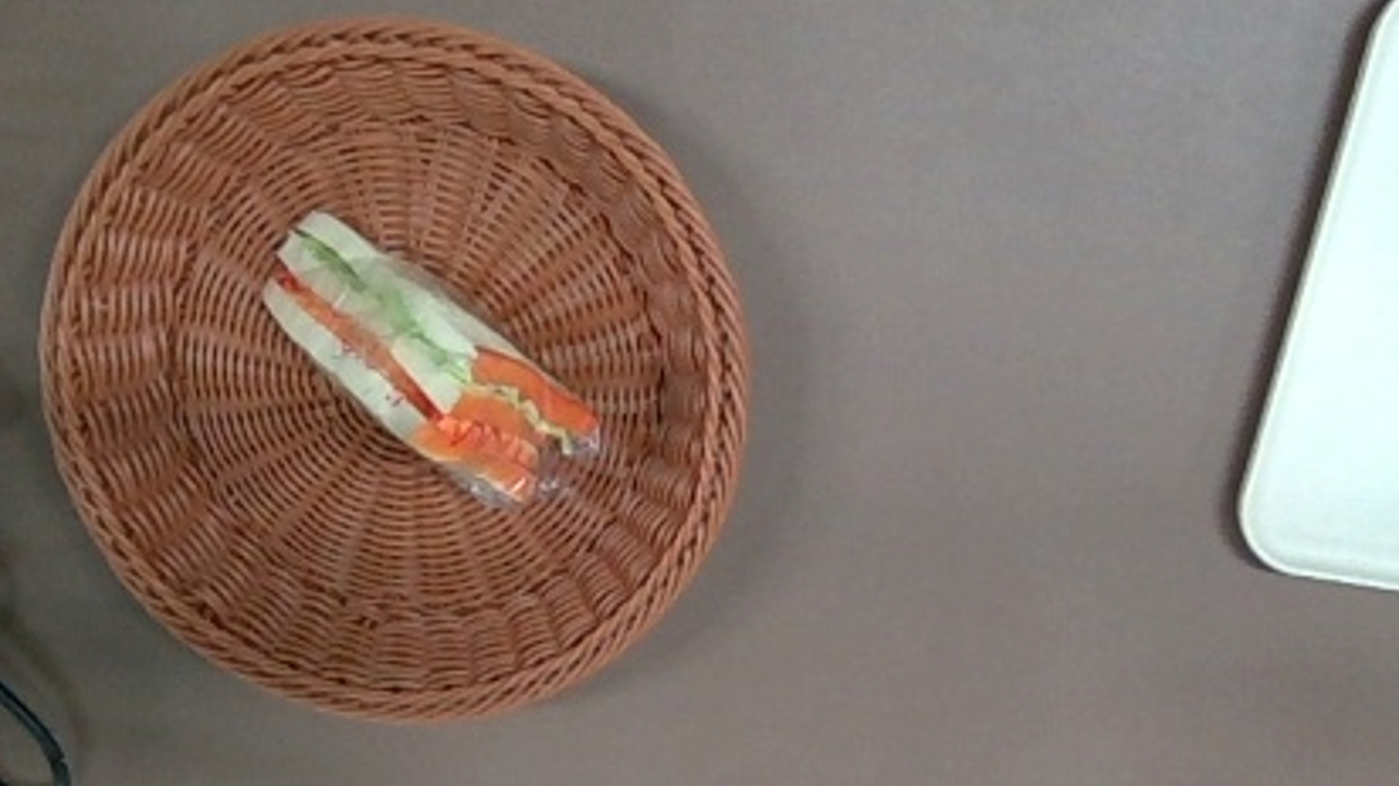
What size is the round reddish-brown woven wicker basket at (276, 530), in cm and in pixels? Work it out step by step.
Real span ≈ 29.2 cm
Edge pixels: (42, 369), (746, 369)
Span in pixels = 746 - 42 = 704 px
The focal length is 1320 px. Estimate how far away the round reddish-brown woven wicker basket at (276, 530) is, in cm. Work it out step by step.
Distance from the camera = focal length * real span / span in pixels = 1320 * 29.2 / 704 = 54.8 cm
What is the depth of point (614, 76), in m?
0.566
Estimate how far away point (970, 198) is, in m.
0.578
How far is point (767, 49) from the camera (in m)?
0.562
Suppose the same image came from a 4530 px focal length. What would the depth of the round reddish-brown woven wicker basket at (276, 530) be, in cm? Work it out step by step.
Distance from the camera = focal length * real span / span in pixels = 4530 * 29.2 / 704 = 187.9 cm
